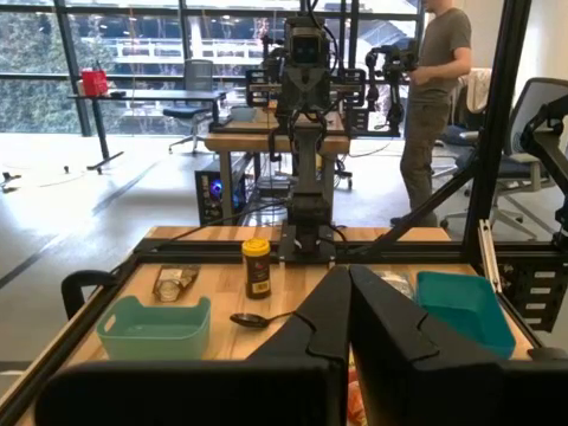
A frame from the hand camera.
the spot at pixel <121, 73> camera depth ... 4371 mm
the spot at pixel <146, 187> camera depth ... 3791 mm
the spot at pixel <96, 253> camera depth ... 2633 mm
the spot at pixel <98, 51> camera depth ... 4317 mm
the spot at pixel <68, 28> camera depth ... 4242 mm
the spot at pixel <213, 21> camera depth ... 4126 mm
